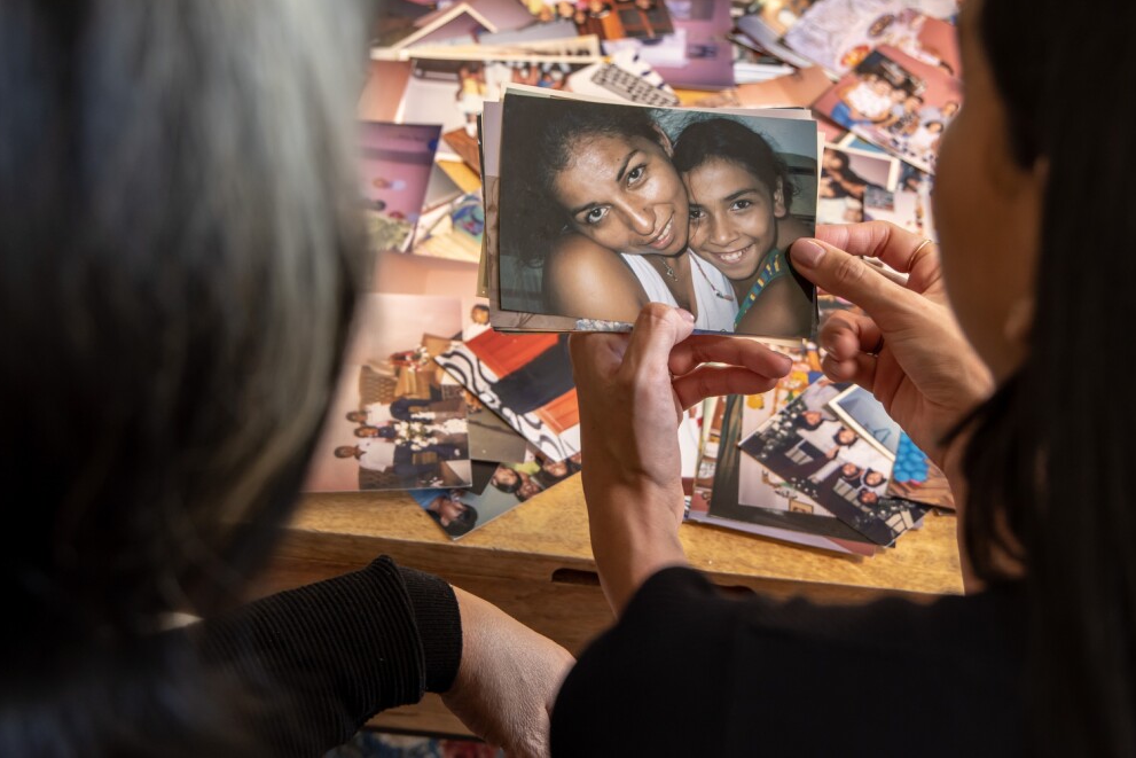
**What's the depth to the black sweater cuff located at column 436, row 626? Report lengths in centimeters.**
69.7

